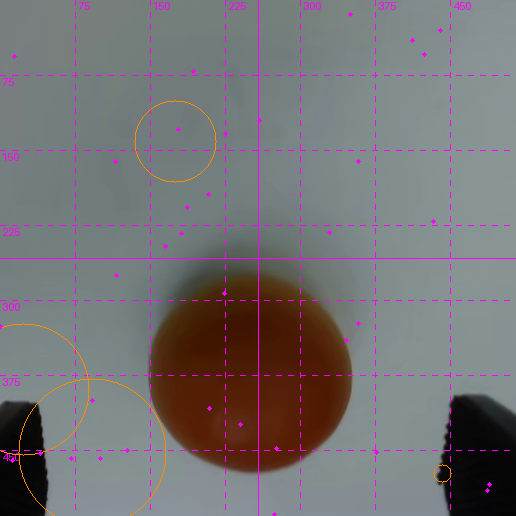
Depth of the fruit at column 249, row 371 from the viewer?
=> 20.5 cm.
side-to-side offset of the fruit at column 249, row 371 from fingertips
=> 0.5 cm to the right.
